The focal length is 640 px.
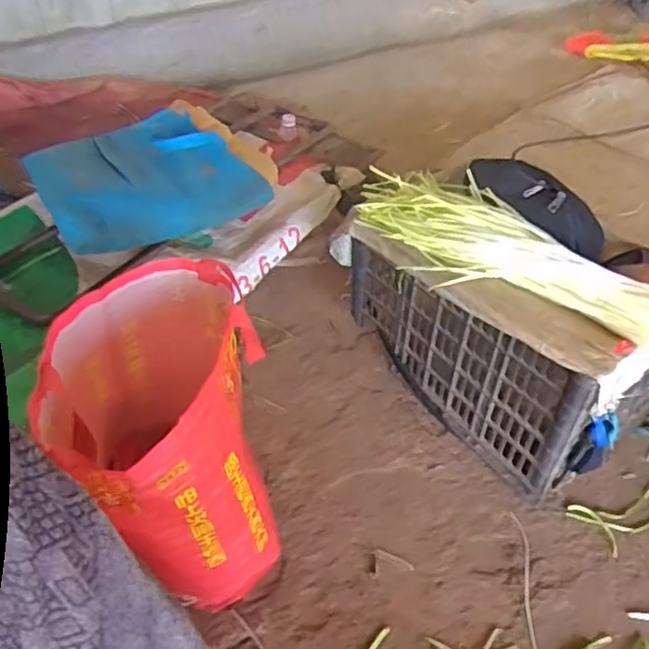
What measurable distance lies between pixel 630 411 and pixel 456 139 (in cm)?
111.1

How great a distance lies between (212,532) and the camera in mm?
750

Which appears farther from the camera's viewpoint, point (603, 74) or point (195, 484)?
point (603, 74)

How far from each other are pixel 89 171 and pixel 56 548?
1041 millimetres

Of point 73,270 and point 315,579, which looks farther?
point 73,270

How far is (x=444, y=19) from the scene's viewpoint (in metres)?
2.60

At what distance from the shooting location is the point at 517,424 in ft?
3.30

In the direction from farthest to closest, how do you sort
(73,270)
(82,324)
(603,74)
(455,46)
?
(455,46), (603,74), (73,270), (82,324)

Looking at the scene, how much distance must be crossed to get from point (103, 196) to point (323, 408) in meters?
0.53

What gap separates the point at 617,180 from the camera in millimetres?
1771

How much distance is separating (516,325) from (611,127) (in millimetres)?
1688

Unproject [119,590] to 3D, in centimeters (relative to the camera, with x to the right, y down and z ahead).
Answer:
(-9.2, 11.9, 28.8)

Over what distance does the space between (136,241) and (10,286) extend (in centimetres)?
22.7

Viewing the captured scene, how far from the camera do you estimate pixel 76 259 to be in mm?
1153

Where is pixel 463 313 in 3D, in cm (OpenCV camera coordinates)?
(21.6, -1.7, 99.6)

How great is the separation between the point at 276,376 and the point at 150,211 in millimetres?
375

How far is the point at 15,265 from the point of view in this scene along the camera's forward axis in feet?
3.73

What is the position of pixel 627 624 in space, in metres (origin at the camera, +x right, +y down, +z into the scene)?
(0.425, 0.422, 0.900)

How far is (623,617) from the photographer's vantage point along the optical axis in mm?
905

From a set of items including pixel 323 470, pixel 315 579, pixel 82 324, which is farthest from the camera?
pixel 323 470

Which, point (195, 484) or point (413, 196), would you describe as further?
point (413, 196)

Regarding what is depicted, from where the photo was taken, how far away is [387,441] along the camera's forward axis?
1111mm

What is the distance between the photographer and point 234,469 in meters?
0.73
